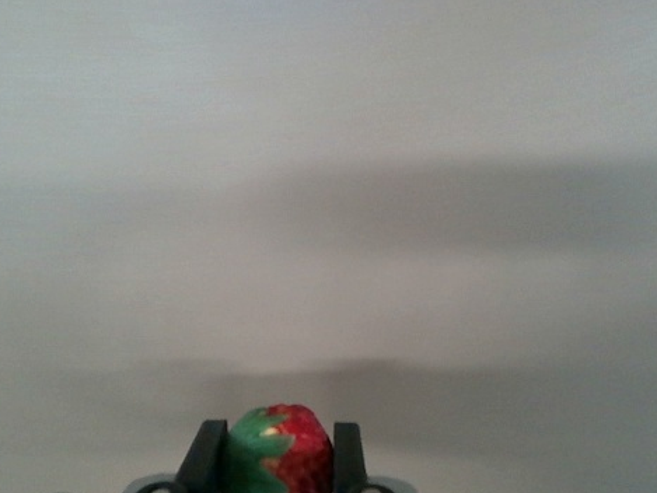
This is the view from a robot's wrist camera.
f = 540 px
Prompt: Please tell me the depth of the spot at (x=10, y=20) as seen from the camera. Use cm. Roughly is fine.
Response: 18

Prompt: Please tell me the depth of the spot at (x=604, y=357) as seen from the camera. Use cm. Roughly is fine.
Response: 19

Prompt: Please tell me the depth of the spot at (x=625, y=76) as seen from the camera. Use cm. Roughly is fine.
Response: 17

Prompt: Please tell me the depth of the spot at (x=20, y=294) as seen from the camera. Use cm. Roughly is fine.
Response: 20

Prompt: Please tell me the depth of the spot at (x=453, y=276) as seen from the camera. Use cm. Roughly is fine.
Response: 19

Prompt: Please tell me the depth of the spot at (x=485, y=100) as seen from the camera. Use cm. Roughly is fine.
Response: 17

